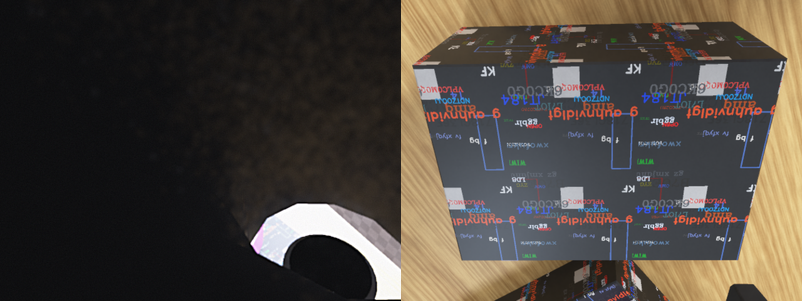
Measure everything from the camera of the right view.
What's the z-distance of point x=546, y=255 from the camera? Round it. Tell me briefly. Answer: Close to 19 cm.
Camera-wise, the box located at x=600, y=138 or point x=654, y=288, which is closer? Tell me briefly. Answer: The box located at x=600, y=138 is in front.
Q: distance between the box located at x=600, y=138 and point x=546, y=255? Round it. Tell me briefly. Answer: About 7 cm apart.
